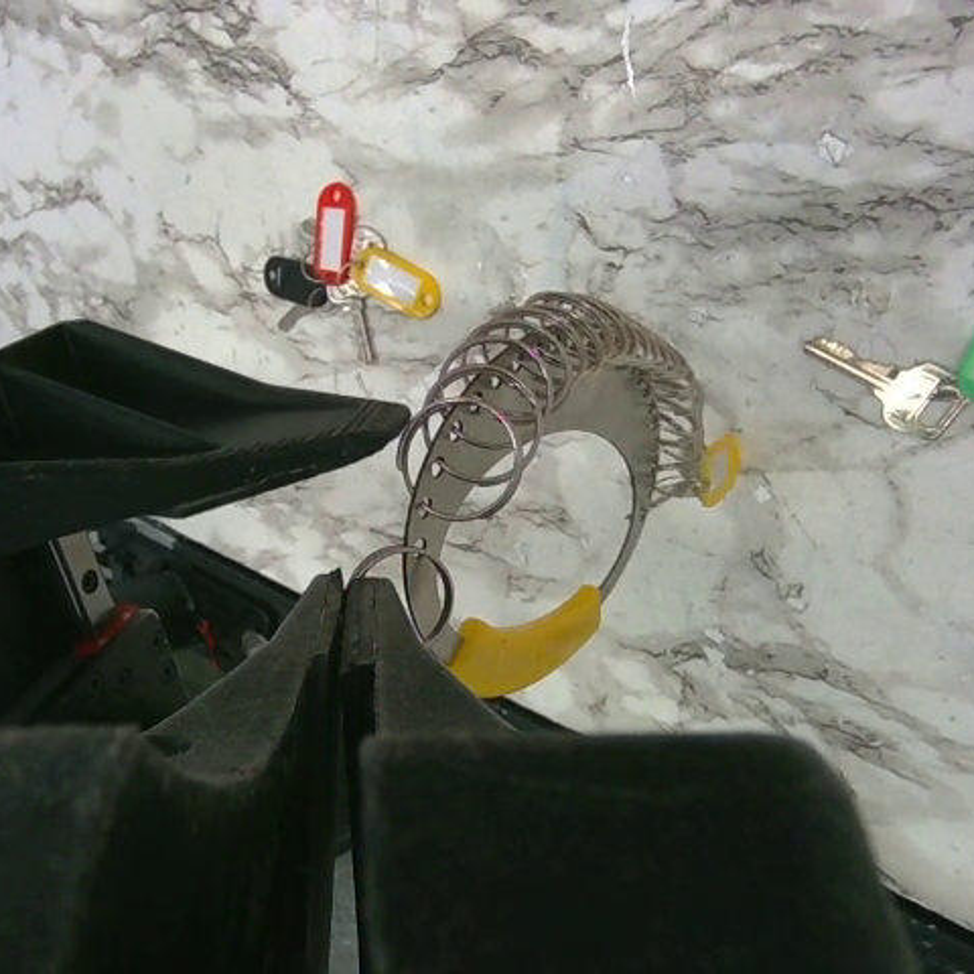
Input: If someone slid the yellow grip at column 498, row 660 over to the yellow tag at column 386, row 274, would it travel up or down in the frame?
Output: up
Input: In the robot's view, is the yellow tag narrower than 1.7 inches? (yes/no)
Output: yes
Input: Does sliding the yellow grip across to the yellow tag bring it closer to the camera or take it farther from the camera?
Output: farther
